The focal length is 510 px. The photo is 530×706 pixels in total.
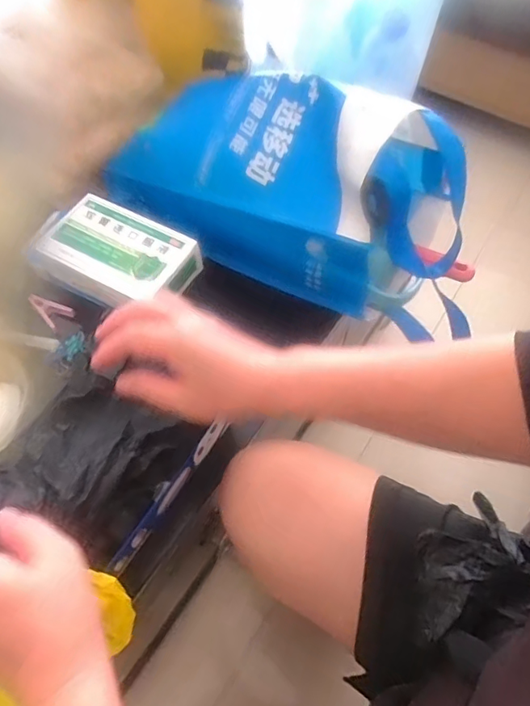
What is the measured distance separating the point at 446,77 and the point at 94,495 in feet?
4.330

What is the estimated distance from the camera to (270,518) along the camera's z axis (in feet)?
1.422

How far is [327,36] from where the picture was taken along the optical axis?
0.601m

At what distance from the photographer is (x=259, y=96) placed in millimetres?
526

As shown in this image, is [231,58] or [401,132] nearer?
[401,132]

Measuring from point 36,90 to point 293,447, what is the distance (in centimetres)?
45.2

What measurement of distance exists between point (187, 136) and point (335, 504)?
15.71 inches

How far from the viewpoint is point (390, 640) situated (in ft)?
1.405

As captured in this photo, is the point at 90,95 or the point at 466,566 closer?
the point at 466,566

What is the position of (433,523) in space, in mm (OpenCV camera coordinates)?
(153, 155, 465)

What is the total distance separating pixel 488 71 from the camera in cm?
122.7

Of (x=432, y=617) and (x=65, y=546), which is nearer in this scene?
(x=65, y=546)

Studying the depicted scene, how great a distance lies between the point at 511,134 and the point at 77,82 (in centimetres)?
111.0

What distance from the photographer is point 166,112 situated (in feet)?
1.835

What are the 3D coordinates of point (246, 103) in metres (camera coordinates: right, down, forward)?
(-0.019, -0.257, 0.528)

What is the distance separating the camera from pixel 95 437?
40.7 cm

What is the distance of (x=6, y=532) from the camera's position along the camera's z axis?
0.301 metres

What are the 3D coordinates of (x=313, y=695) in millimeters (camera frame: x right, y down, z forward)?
(107, 754, 1127)

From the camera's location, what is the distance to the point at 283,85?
20.40 inches

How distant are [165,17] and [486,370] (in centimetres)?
52.6

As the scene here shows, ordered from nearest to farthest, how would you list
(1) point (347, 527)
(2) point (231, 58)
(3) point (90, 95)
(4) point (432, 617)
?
(4) point (432, 617)
(1) point (347, 527)
(3) point (90, 95)
(2) point (231, 58)

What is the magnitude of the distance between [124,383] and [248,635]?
997 mm

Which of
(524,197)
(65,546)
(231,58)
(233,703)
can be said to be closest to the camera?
(65,546)
